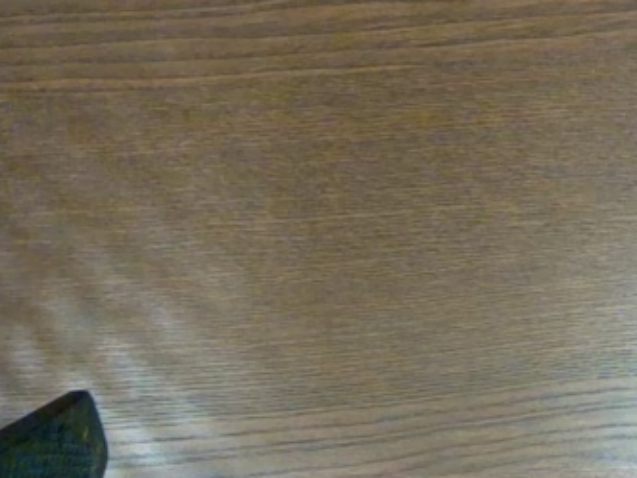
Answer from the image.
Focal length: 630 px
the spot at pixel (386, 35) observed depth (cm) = 21.4
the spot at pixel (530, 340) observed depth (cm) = 23.9
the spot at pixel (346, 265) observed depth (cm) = 24.4
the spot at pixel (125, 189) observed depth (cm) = 25.2
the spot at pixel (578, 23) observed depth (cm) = 20.0
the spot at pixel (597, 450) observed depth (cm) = 24.8
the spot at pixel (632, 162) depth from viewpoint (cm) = 21.0
